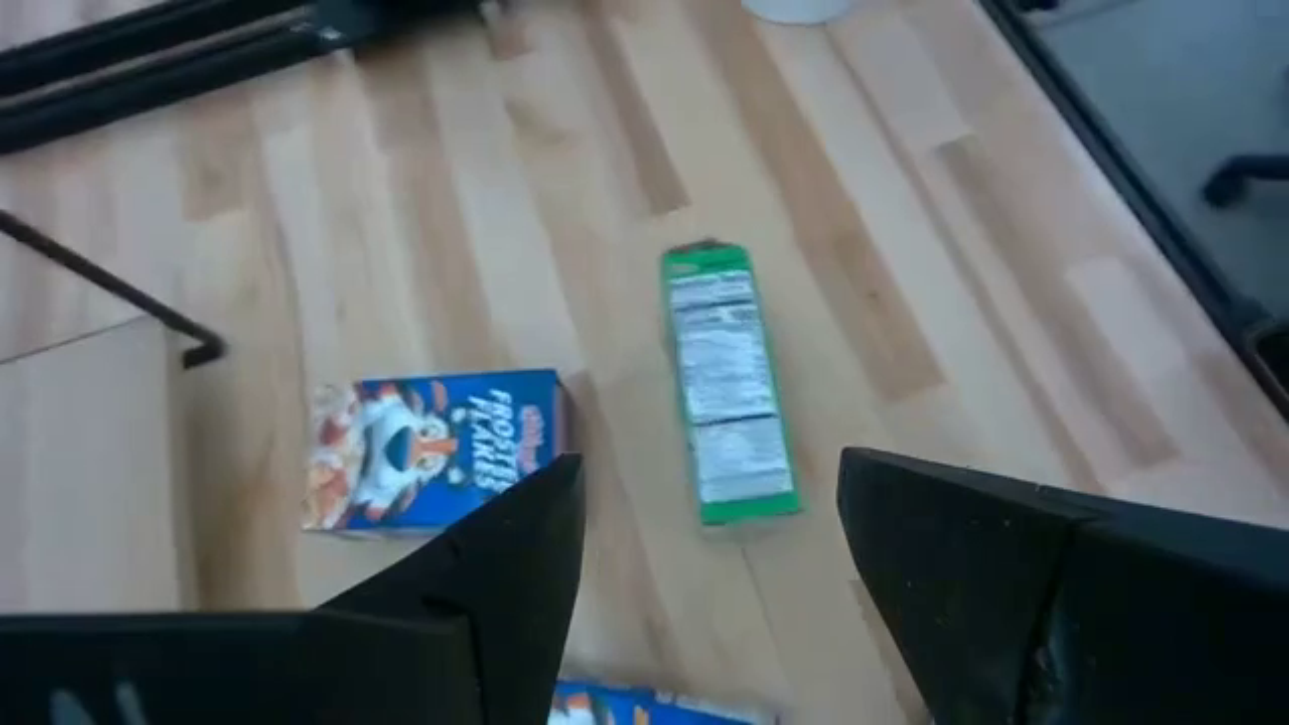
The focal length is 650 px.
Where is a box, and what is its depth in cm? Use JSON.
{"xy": [427, 442], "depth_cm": 30.5}
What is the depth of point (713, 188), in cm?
39.4
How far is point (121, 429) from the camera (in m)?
0.32
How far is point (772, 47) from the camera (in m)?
0.43
